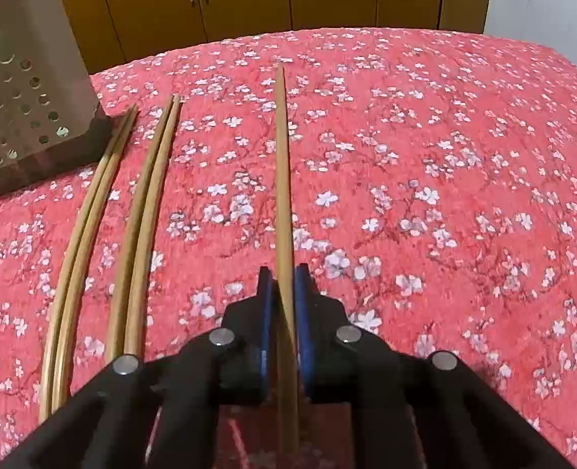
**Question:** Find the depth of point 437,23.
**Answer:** 48.5 in

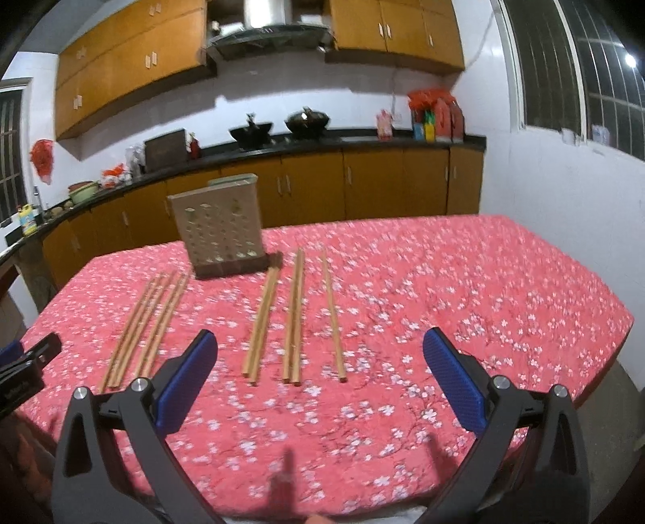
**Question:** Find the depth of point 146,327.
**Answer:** 10.9 in

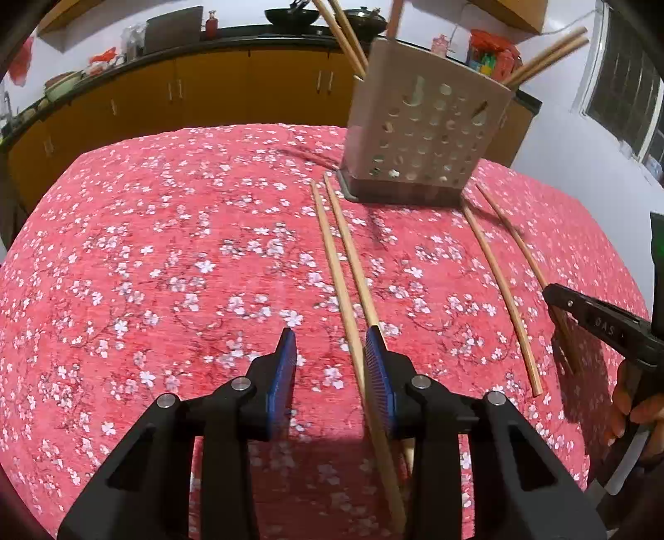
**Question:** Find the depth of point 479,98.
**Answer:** 5.9 in

